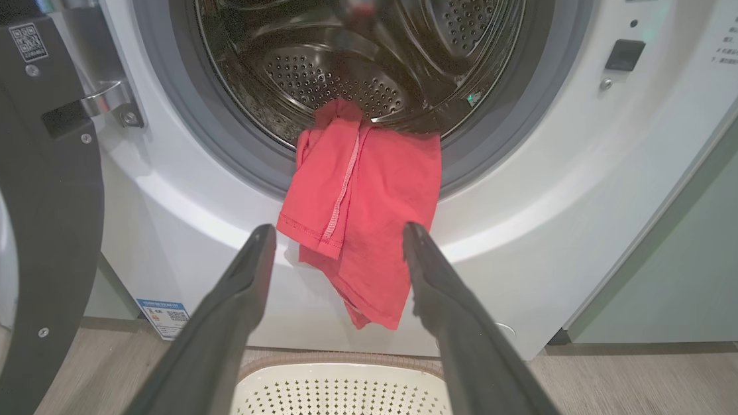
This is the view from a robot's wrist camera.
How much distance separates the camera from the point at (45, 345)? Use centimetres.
23.0 cm.
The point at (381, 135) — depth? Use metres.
0.338 m.
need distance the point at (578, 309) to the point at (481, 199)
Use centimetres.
26.6 cm.
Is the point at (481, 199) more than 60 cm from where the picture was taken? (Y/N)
N.
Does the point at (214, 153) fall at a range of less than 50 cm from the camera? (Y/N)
Y.
